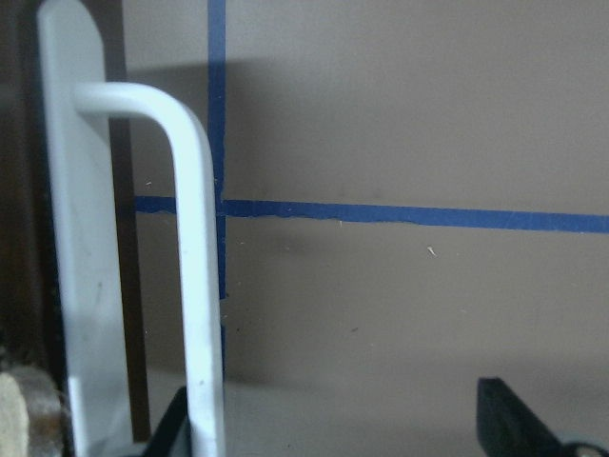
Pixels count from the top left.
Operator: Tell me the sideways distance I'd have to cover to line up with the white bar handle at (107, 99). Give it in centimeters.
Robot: 6.3 cm to the left
